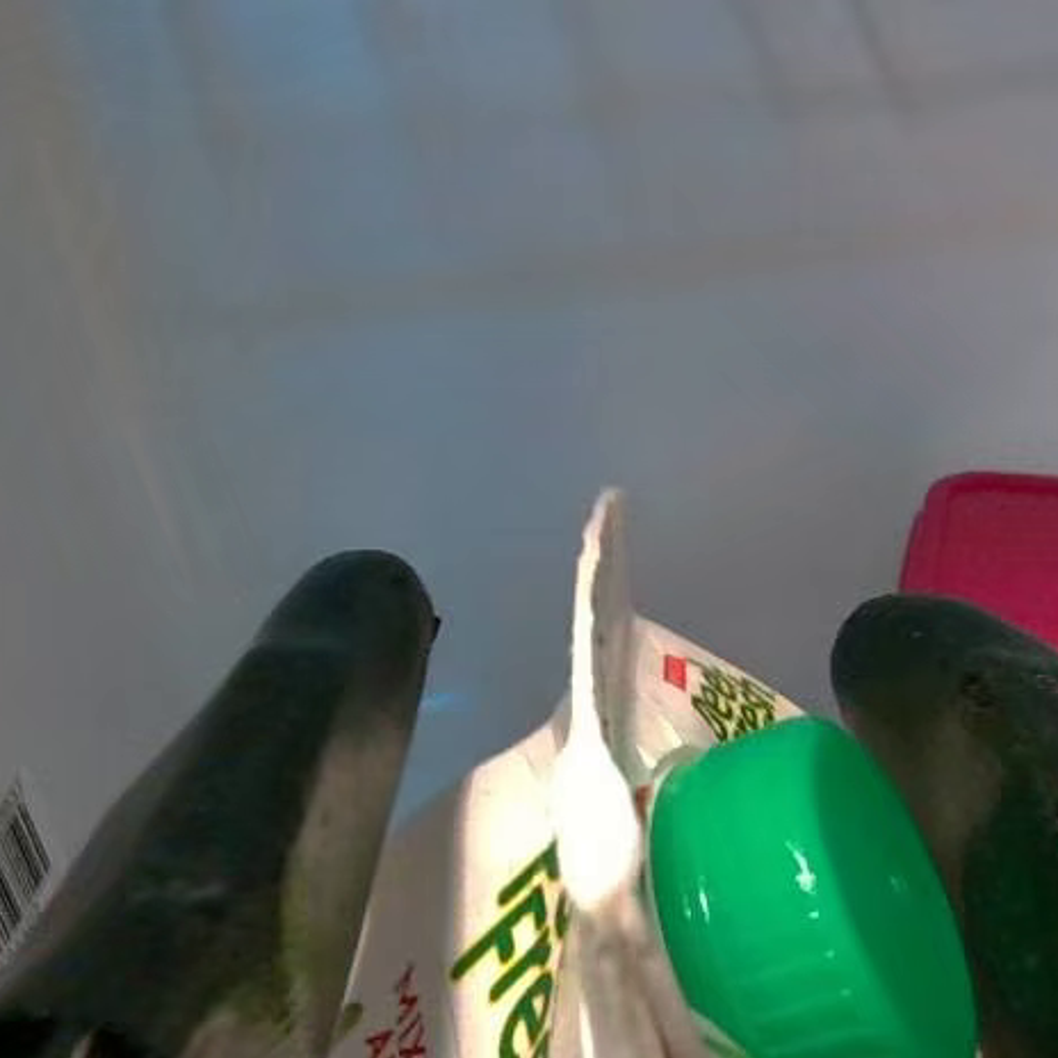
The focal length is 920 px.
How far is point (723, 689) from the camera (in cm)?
11.0
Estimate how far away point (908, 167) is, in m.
0.188
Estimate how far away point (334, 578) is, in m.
0.090
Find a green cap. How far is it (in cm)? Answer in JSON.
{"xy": [806, 915], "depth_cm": 6.9}
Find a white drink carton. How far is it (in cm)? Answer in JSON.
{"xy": [498, 956], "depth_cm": 8.6}
